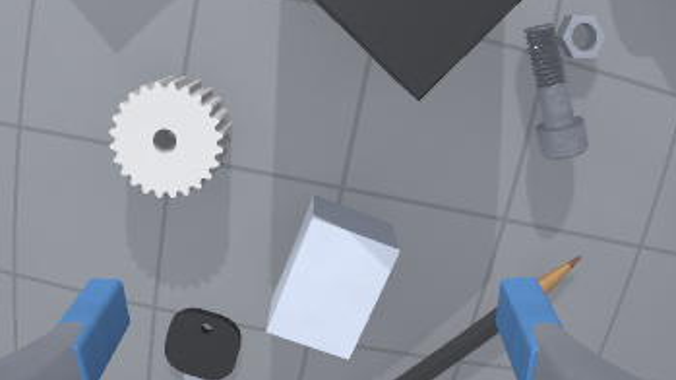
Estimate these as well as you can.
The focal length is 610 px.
depth at the pencil = 0.198 m
remaining stroke from the fingertips to the block at (332, 278) = 0.025 m
closer to fingertips, the nut vs the key = The key
fingertip distance (the surface at (423, 61)) = 0.064 m
approach-axis distance from the fingertips to the gear at (153, 146) = 0.032 m
